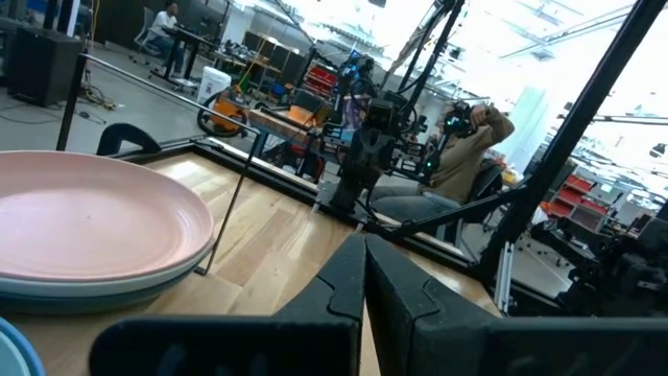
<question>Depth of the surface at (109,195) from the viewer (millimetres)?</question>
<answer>345 millimetres</answer>
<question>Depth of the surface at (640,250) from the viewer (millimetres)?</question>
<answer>725 millimetres</answer>
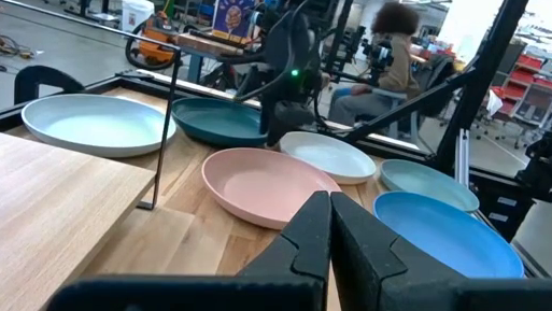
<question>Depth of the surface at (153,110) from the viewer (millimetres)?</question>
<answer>638 millimetres</answer>
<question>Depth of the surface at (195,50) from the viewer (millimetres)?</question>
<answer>1851 millimetres</answer>
